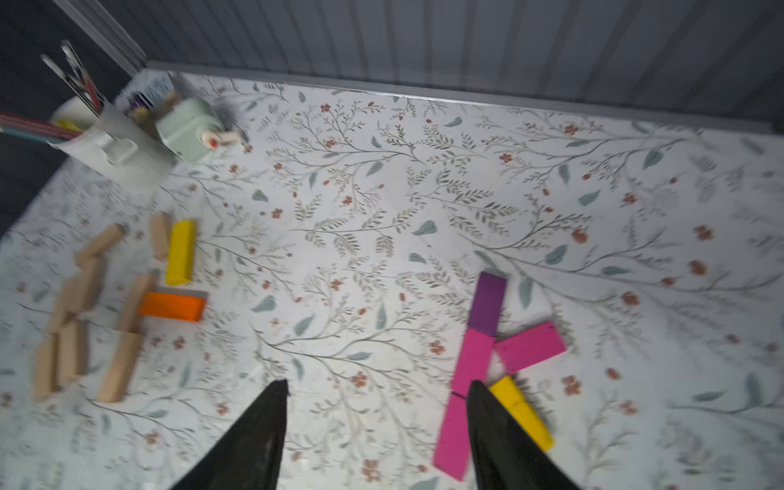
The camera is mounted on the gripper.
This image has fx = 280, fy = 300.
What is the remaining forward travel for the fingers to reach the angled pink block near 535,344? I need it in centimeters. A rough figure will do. Roughly 14 centimeters.
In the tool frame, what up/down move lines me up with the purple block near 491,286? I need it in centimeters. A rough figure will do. In the end effector's frame, the vertical correction needed to align with the purple block near 491,286 is 9 centimeters down.
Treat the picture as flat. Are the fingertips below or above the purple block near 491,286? In the picture, the fingertips are below the purple block near 491,286.
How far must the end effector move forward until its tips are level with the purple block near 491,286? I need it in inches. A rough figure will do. Approximately 7 inches.
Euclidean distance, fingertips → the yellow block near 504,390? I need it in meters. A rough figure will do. Roughly 0.22 meters.
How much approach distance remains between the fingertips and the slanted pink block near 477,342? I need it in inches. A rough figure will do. Something like 6 inches.
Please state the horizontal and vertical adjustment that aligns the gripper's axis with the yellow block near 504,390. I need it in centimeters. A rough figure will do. To center the yellow block near 504,390 on the tool axis, the gripper moves 12 centimeters right and 15 centimeters down.
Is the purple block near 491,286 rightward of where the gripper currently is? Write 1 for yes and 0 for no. 1
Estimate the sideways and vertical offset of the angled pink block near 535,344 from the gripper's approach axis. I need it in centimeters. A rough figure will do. The in-plane displacement from the gripper axis to the angled pink block near 535,344 amounts to 15 centimeters right and 12 centimeters down.
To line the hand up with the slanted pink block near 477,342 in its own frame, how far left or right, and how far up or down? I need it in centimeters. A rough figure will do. The gripper should go 10 centimeters right and 13 centimeters down.
